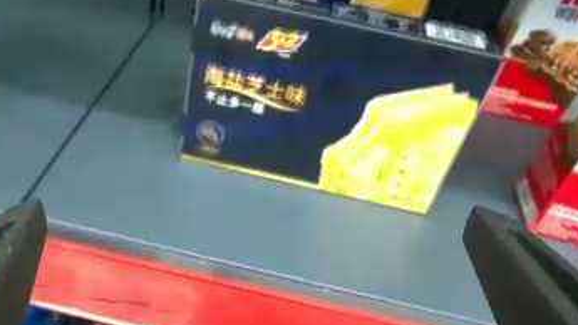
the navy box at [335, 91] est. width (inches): 4.1
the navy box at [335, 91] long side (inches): 6.1
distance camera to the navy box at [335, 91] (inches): 11.7
